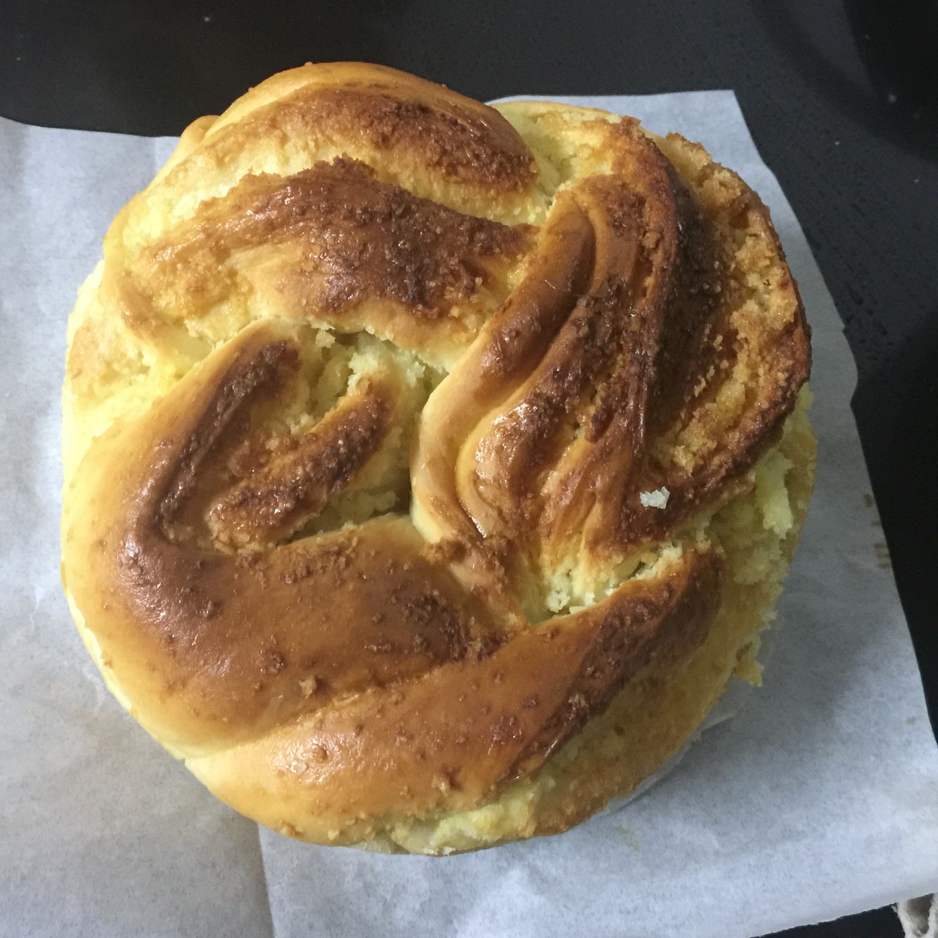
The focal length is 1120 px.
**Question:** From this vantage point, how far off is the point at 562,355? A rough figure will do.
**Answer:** 24 cm.

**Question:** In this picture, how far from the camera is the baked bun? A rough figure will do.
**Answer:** 24 cm.

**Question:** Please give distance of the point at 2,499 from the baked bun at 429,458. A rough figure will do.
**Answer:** 15 cm.

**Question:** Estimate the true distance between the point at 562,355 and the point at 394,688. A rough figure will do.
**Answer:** 8 cm.

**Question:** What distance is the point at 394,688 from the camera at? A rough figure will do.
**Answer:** 23 cm.

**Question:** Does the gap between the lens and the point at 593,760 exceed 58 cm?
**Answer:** No.

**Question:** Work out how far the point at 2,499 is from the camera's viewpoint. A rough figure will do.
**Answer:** 32 cm.

